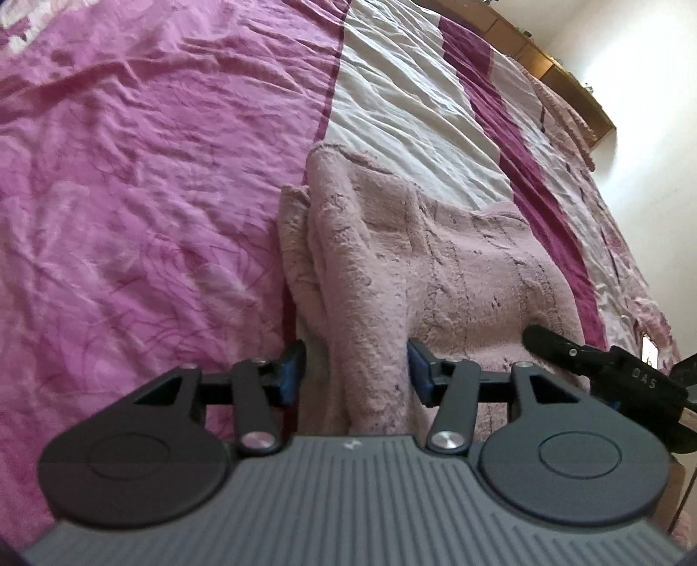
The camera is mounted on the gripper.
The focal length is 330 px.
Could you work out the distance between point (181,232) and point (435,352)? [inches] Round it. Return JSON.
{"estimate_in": 7}

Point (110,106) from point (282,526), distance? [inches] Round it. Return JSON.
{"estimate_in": 12}

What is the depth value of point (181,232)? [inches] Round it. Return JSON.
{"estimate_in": 7}

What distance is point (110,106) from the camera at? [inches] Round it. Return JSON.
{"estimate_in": 7}

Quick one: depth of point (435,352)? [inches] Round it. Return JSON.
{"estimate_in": 7}

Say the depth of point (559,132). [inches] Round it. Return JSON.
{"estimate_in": 34}

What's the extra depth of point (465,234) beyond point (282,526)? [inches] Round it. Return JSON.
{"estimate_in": 9}

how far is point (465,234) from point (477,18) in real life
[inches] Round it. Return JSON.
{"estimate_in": 97}

